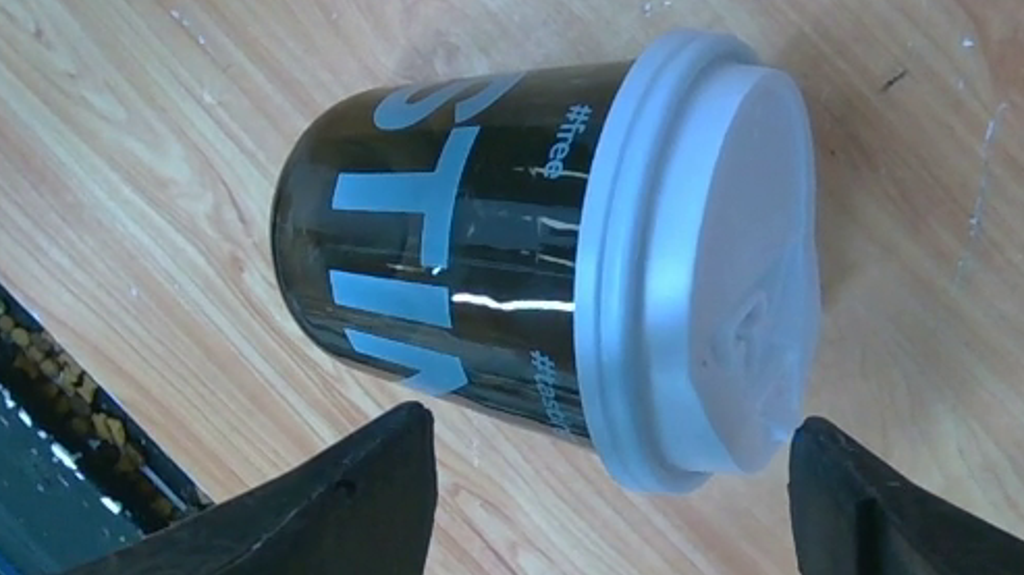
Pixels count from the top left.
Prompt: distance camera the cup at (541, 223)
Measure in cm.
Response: 14.5cm

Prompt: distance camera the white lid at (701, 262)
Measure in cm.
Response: 13.9cm

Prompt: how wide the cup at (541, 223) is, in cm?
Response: 7.1cm

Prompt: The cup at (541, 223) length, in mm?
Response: 107mm

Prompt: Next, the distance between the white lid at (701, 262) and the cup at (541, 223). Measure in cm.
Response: 2.7cm

